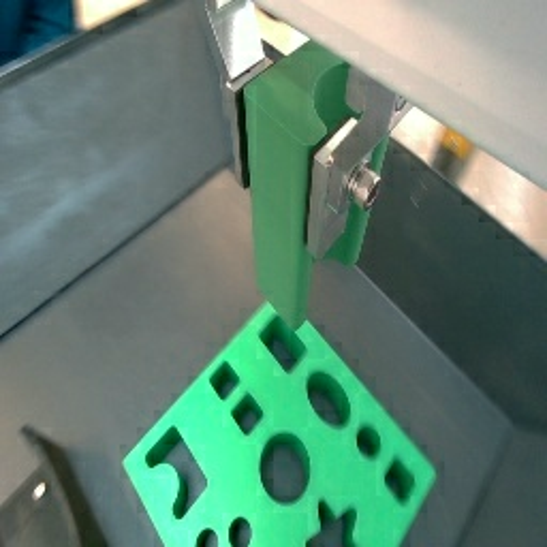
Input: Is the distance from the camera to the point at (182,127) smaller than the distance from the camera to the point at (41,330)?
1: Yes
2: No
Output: 2
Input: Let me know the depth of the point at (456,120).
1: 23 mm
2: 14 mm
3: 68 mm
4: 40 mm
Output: 3
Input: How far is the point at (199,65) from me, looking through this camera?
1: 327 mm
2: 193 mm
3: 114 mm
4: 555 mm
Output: 4
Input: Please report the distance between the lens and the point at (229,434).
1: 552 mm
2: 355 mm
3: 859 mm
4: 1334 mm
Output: 2
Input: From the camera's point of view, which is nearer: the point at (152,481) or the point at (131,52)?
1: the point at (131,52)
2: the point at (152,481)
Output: 2
